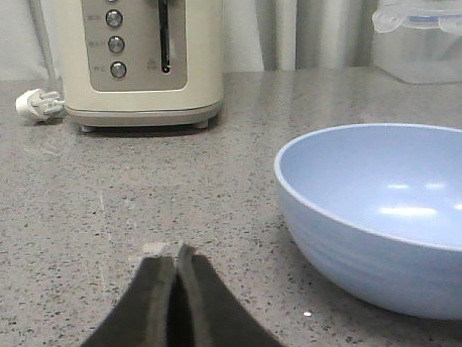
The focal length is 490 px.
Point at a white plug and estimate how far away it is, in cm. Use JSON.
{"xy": [38, 105], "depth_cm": 47.8}
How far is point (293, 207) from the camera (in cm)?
21.7
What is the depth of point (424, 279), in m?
0.183
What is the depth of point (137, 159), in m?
0.400
